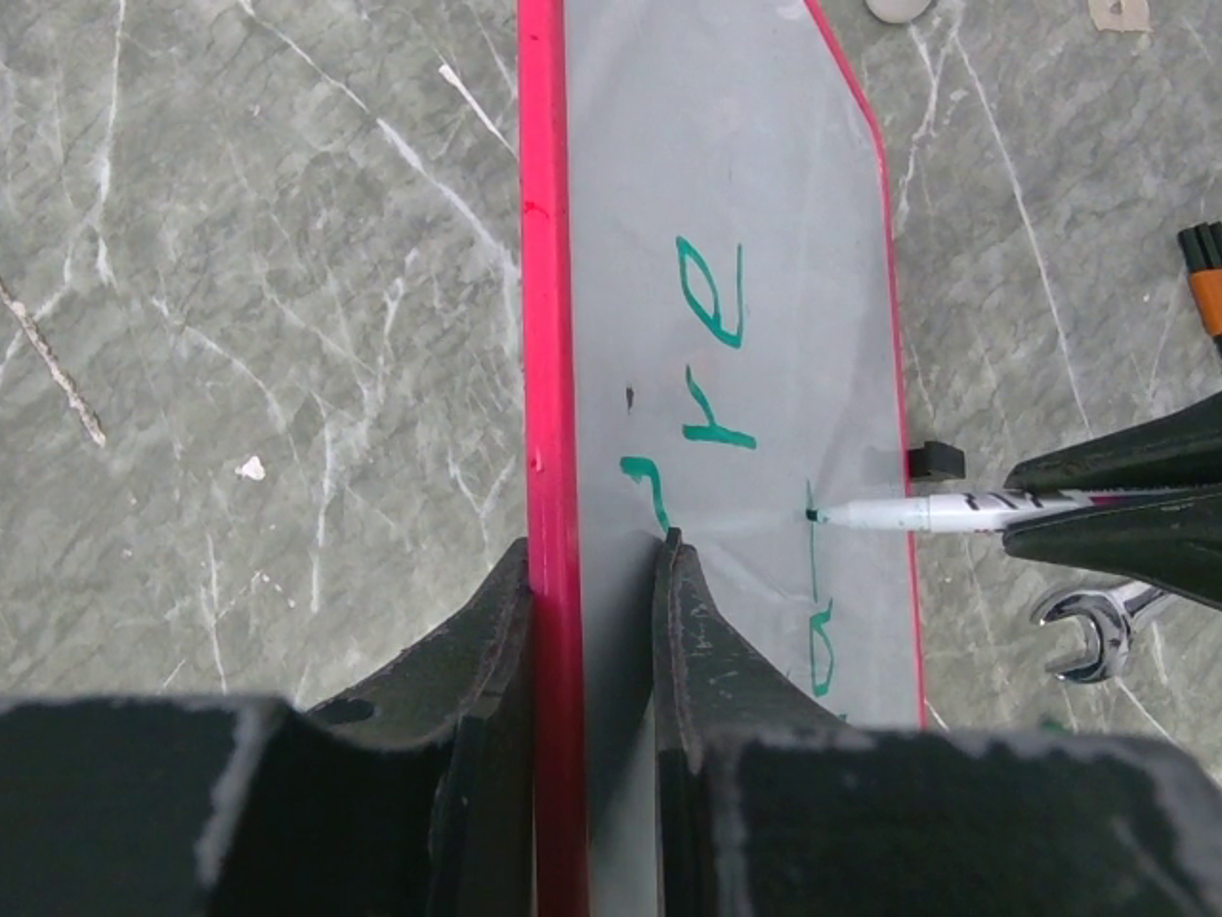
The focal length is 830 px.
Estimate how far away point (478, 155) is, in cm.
38.7
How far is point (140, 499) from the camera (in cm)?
35.9
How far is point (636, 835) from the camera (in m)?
0.120
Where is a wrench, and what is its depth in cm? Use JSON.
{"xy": [1114, 610], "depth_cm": 37.9}
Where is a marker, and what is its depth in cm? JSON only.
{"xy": [991, 511], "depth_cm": 20.0}
